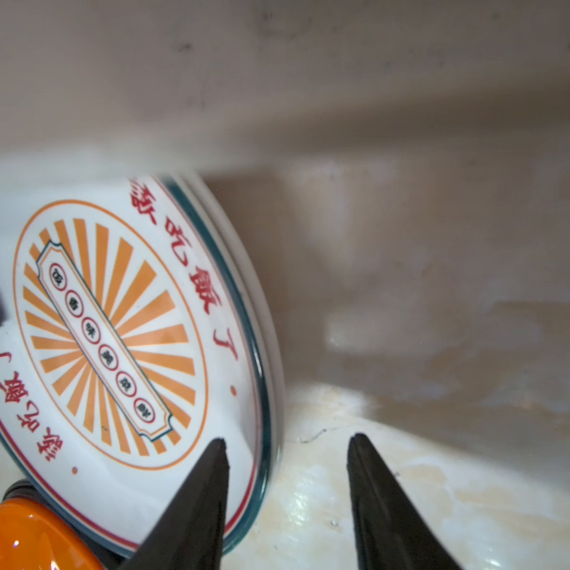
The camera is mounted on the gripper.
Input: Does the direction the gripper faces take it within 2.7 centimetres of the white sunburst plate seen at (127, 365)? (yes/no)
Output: no
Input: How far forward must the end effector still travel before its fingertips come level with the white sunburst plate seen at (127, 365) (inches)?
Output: 1.6 inches
